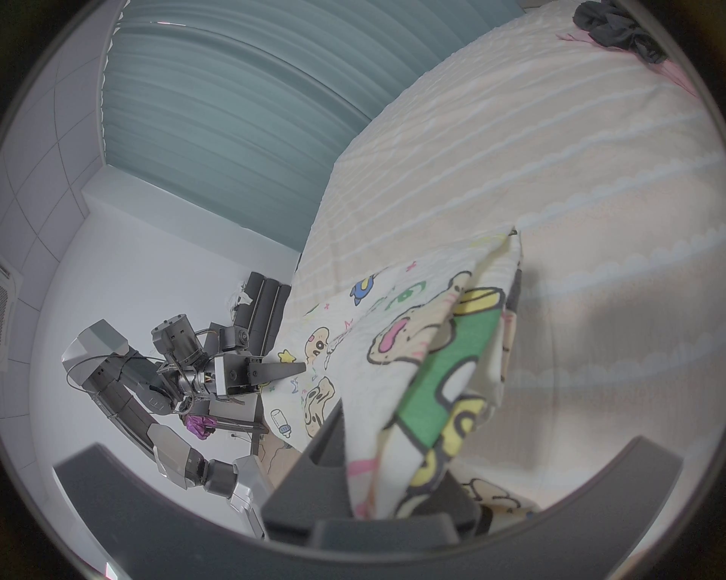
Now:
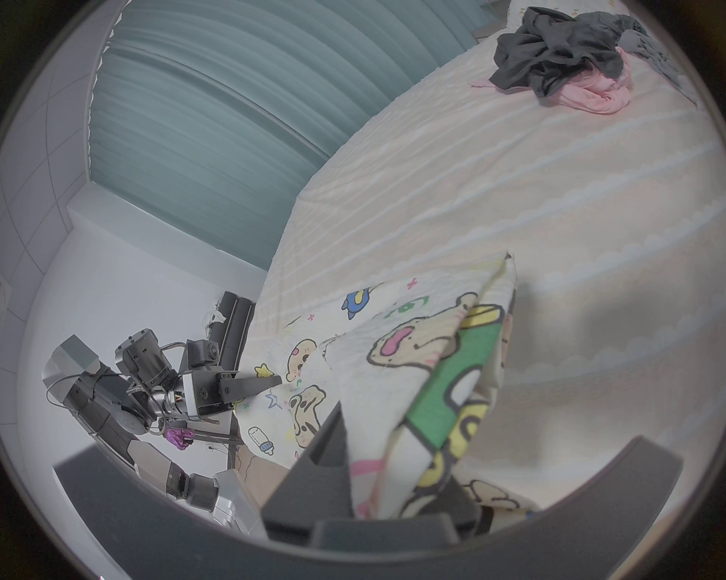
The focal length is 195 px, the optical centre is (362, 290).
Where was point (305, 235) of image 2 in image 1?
[365, 188]
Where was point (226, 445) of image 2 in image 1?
[249, 434]
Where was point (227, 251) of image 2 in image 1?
[254, 230]
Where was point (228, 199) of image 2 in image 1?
[256, 171]
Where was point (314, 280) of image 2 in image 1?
[408, 229]
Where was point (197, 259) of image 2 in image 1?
[222, 238]
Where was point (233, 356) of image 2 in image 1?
[260, 340]
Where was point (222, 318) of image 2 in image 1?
[249, 300]
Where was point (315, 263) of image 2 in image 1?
[402, 209]
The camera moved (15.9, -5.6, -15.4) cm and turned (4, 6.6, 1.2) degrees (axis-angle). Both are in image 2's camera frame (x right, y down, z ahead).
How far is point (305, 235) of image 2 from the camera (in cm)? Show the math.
In image 1: (365, 188)
Lens distortion: too large to triangulate
Estimated depth ≈ 71.6 cm
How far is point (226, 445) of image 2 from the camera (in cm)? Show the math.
In image 1: (249, 434)
Lens distortion: too large to triangulate
Estimated depth ≈ 147.4 cm
